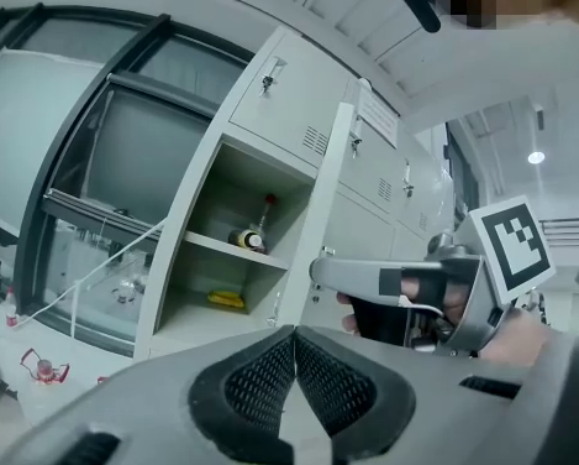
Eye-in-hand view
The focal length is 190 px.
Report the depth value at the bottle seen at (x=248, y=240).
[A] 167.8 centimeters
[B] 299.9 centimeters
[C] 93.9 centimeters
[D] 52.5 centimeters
D
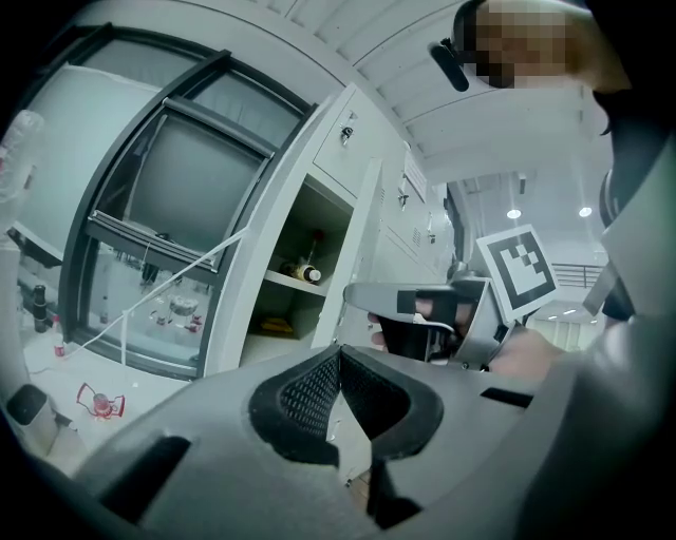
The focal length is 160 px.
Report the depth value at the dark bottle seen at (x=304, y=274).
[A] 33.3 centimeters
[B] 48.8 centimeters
B
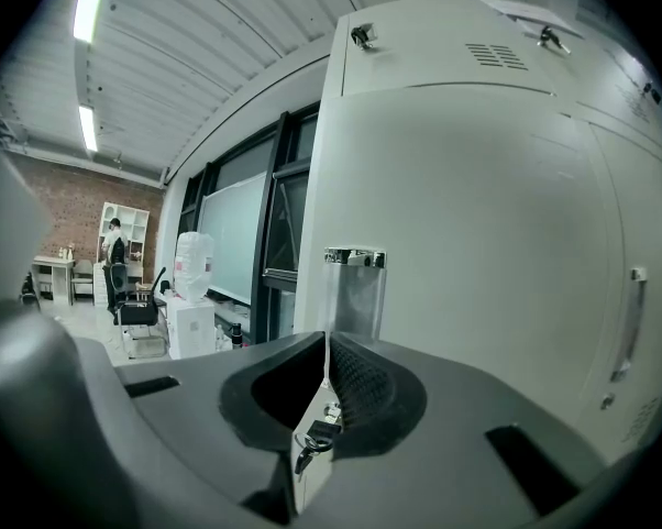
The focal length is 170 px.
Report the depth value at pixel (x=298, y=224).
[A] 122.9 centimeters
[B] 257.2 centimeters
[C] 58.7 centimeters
A
